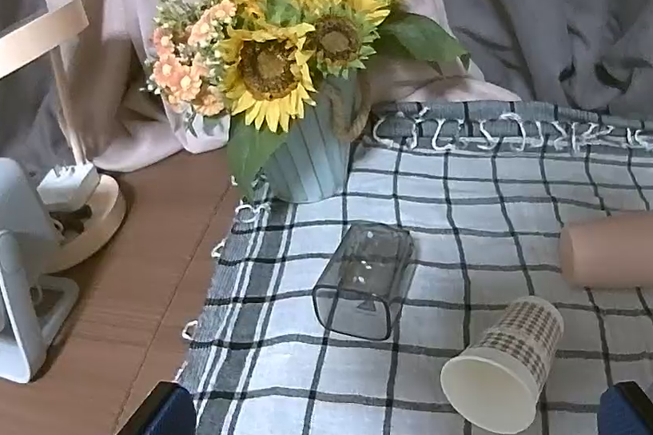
Q: With 12 o'clock as straight ahead, which is closer to the direction of the white cup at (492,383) for a viewer in front of the camera looking back at it: 3 o'clock or 9 o'clock?
A: 9 o'clock.
Q: If the white cup were dragged vertically to the bottom of the photo, would the bottom-right quarter contain it?
A: Yes.
